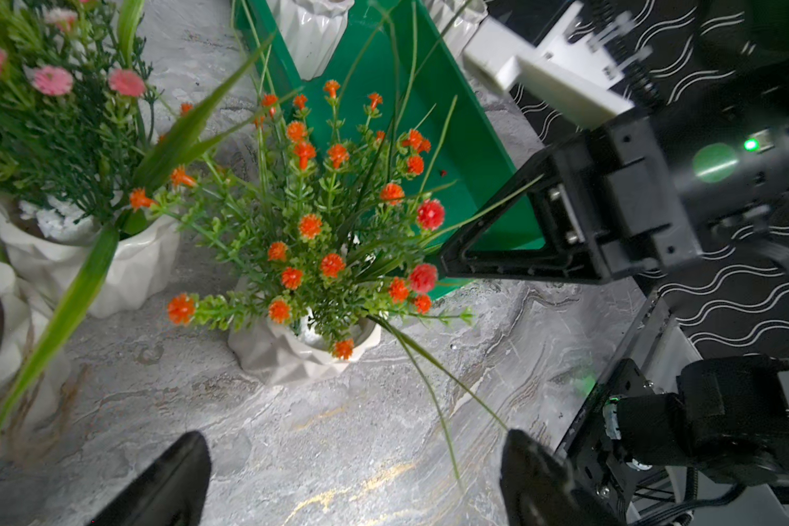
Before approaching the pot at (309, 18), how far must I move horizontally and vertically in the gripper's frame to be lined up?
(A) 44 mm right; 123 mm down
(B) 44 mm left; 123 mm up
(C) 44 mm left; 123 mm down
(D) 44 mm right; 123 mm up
B
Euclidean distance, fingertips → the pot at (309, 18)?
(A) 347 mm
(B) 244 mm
A
